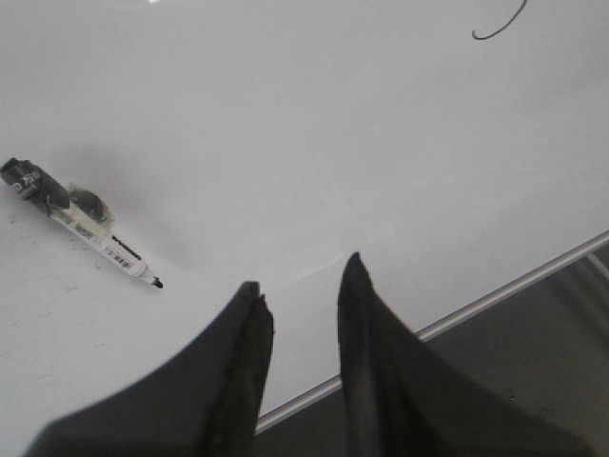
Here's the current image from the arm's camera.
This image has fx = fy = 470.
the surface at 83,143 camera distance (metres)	0.322
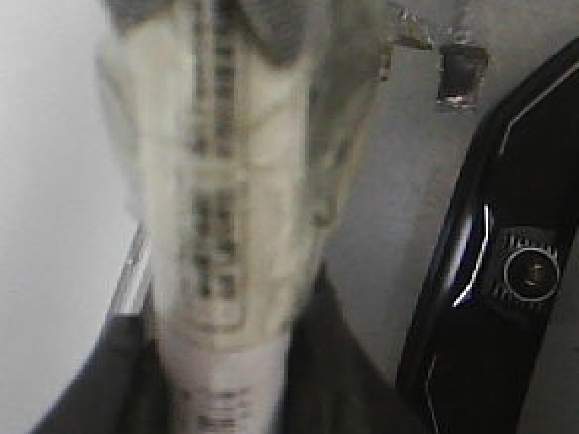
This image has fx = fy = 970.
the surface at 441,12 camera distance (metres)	1.091
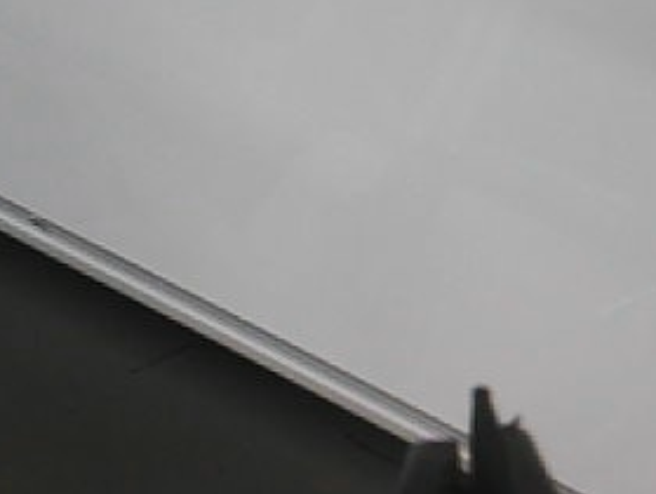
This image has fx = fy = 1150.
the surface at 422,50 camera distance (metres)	0.436
